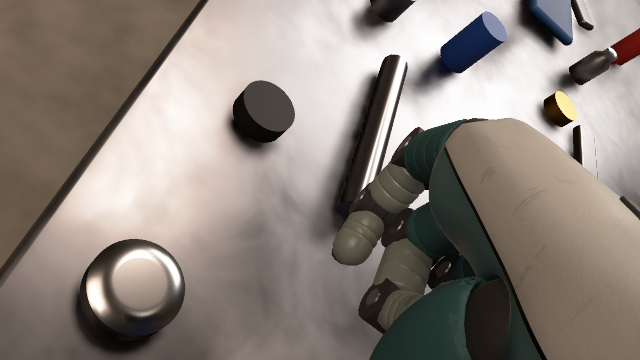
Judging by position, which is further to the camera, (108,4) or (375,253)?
(108,4)

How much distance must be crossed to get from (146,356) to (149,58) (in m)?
1.243

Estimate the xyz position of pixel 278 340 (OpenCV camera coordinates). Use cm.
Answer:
(-2.1, 8.0, 27.4)

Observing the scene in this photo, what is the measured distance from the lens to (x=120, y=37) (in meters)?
1.343

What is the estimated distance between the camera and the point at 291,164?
0.329m

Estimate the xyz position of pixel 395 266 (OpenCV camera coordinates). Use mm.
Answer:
(24, 27, 173)

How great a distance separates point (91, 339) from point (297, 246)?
117 millimetres

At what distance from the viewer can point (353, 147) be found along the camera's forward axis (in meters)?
0.367

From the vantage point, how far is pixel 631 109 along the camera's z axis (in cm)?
70.1

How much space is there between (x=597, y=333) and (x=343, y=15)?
1.247 ft

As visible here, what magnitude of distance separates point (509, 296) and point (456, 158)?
0.143 ft

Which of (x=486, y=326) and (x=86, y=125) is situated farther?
(x=86, y=125)

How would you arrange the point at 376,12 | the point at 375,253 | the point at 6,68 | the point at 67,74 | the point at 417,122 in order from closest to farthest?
1. the point at 375,253
2. the point at 417,122
3. the point at 376,12
4. the point at 6,68
5. the point at 67,74

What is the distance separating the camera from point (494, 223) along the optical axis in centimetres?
10.4

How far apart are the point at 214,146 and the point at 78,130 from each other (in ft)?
3.262

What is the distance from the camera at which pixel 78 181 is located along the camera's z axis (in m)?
0.250

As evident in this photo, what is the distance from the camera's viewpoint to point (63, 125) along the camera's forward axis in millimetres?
1165

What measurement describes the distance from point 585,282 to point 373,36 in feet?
1.239

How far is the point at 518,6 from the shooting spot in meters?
0.631

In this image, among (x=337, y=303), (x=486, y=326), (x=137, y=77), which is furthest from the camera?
(x=137, y=77)

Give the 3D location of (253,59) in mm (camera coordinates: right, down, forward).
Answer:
(-42, -76, 348)

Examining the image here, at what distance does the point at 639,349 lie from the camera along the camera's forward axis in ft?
0.230

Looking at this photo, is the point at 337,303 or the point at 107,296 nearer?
the point at 107,296
